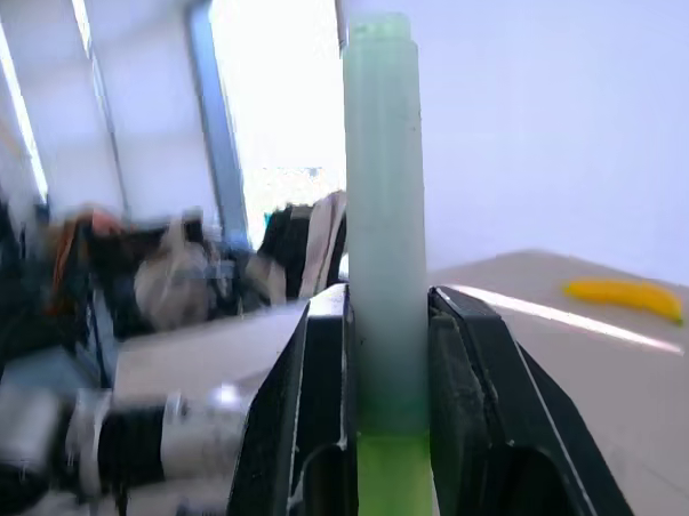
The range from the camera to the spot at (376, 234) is 3.3 inches.
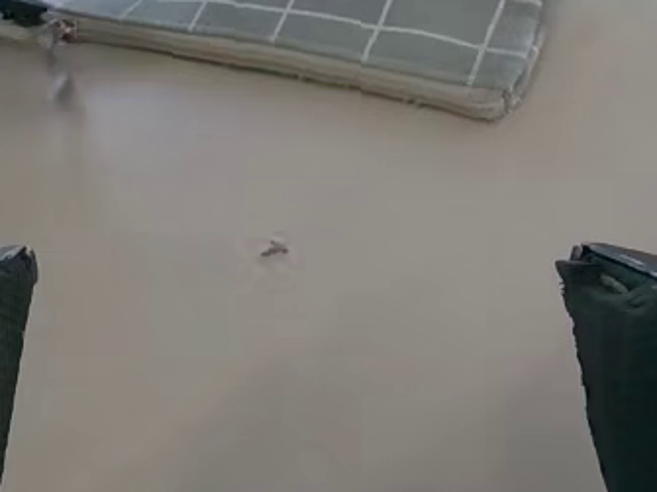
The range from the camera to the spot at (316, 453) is 7.5 inches.
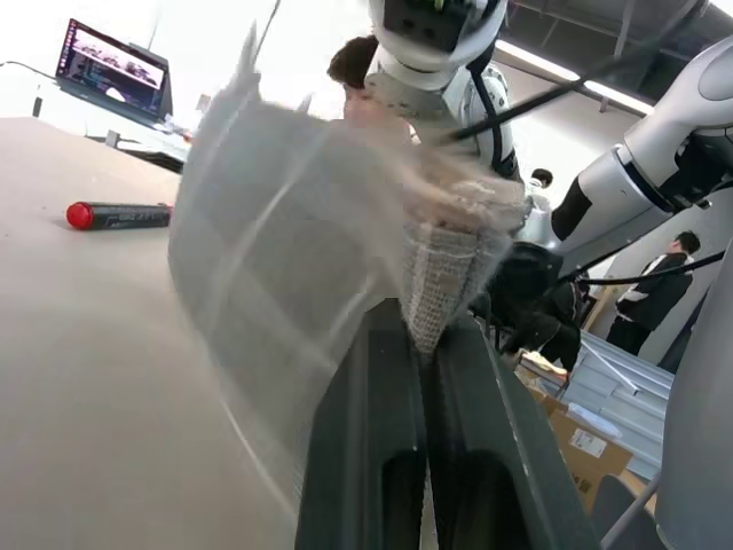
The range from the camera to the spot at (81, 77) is 52.1 inches.
